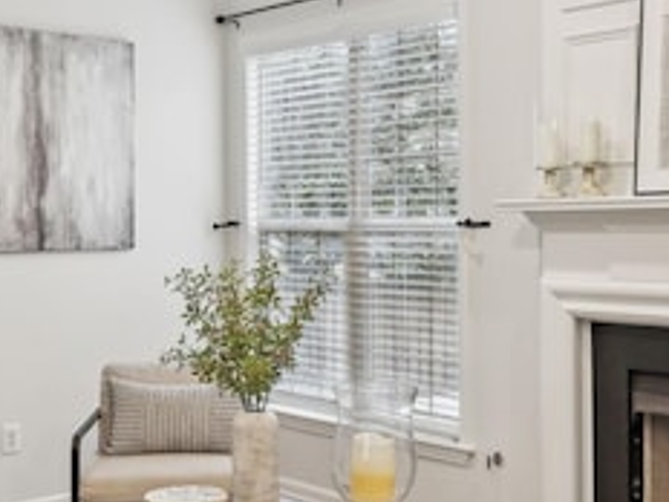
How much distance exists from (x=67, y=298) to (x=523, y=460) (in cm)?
216

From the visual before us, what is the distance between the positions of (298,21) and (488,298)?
1.67m

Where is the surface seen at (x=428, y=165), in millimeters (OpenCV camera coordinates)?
(386, -349, 4486)

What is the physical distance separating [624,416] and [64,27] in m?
2.95

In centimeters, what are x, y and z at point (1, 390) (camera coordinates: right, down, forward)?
(-143, 60, 474)

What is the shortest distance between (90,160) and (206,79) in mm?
787

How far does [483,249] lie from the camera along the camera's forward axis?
4.25 metres

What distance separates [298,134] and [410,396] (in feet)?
9.26

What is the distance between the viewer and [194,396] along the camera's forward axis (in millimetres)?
4158

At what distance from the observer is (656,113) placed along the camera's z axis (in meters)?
3.52

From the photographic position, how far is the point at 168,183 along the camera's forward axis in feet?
17.4

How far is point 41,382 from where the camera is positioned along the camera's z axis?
16.0 ft

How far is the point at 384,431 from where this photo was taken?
7.83 ft

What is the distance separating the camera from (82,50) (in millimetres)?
4942

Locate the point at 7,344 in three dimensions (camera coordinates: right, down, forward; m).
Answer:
(-1.41, 0.41, 4.76)

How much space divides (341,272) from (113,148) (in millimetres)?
1204

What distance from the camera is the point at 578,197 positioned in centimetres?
371

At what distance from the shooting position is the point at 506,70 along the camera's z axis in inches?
163
